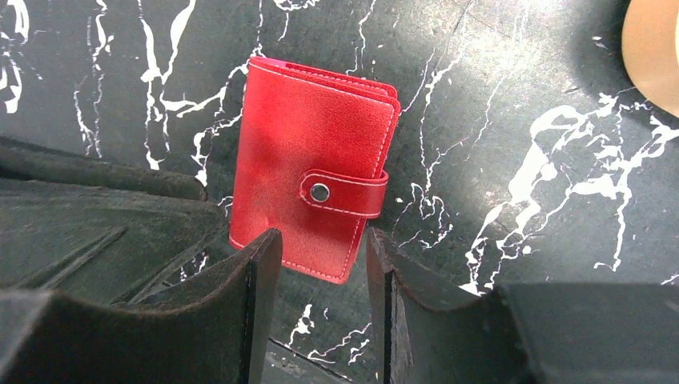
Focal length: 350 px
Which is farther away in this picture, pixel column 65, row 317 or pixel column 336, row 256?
Pixel column 336, row 256
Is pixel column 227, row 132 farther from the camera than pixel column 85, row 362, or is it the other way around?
Pixel column 227, row 132
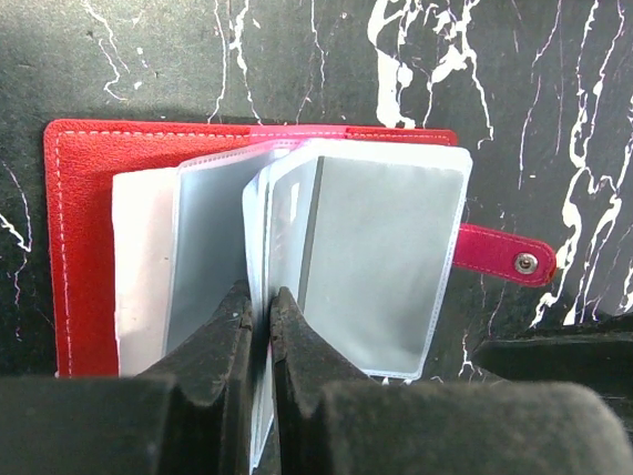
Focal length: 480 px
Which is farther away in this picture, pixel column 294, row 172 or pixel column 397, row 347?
Pixel column 397, row 347
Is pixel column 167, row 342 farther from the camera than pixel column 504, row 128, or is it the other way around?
Pixel column 504, row 128
